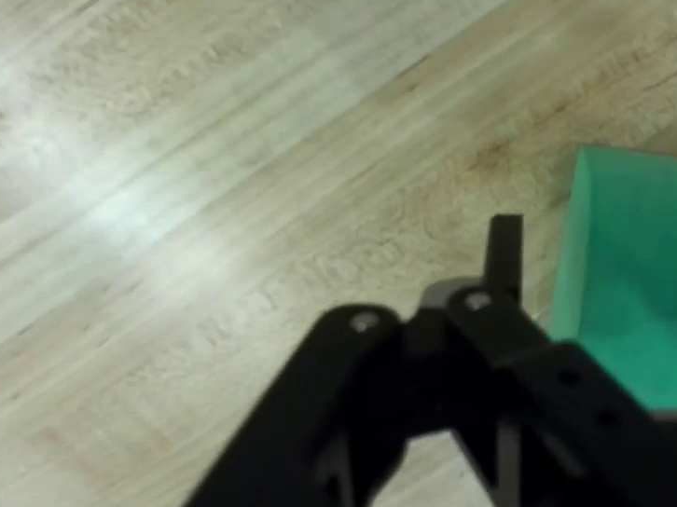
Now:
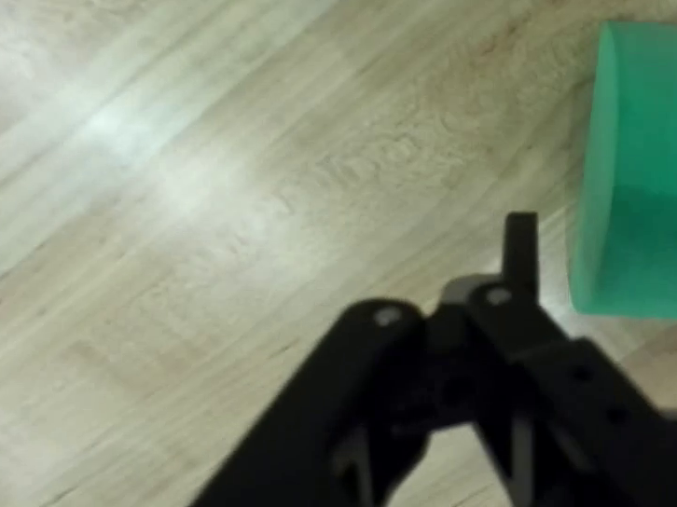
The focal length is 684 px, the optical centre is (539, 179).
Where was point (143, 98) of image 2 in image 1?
[143, 194]
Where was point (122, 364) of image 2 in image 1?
[90, 452]
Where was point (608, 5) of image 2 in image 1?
[586, 130]
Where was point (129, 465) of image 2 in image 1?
out of view
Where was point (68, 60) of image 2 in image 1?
[76, 155]
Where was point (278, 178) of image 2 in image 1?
[265, 274]
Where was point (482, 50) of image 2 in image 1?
[468, 165]
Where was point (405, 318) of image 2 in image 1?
on the gripper
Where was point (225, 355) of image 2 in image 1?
[194, 446]
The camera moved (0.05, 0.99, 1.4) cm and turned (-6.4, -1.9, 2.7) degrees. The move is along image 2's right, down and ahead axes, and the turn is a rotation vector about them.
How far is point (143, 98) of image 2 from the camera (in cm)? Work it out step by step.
Match in image 1: (143, 194)
Lens distortion: small
With the camera's turn undone = (143, 194) rotated by (6.4, 1.9, -2.7) degrees = (171, 136)
Disparity in y = 136 - 98 = 38 px
Pixels from centre = 136 - 179 = -43 px
Depth = (focal length · move down - pixels from centre · move ahead) / disparity = (684 · 0.99 - (-43) · 1.4) / 38 = (677.16 - (-60.2)) / 38 = 737.36 / 38 = 19.4 cm
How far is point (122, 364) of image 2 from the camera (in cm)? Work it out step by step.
Match in image 1: (90, 452)
Lens distortion: small
With the camera's turn undone = (90, 452) rotated by (6.4, 1.9, -2.7) degrees = (149, 381)
Disparity in x = 149 - 122 = 27 px
Pixels from centre = 149 - 539 = -390 px
Depth = (focal length · move right - pixels from centre · move ahead) / disparity = (684 · 0.05 - (-390) · 1.4) / 27 = (34.2 - (-546)) / 27 = 580.2 / 27 = 21.5 cm
